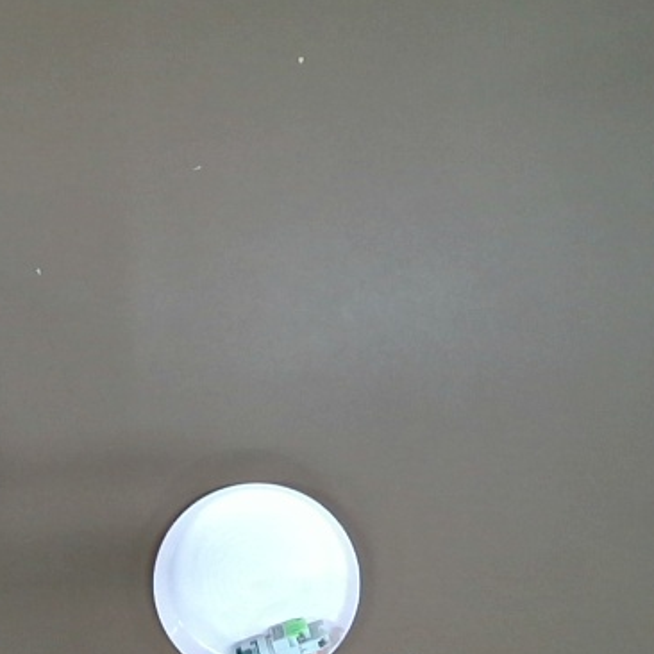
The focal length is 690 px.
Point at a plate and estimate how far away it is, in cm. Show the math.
Position in the image: (256, 556)
Endpoints: (154, 584), (358, 584)
Apparent size = 358 - 154 = 204 px
Actual size ~ 18.4 cm
Distance = focal length * actual size / apparent size = 690 * 18.4 / 204 = 62.2 cm
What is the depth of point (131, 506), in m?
0.633
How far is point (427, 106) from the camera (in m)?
0.600
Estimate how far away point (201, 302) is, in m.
0.617
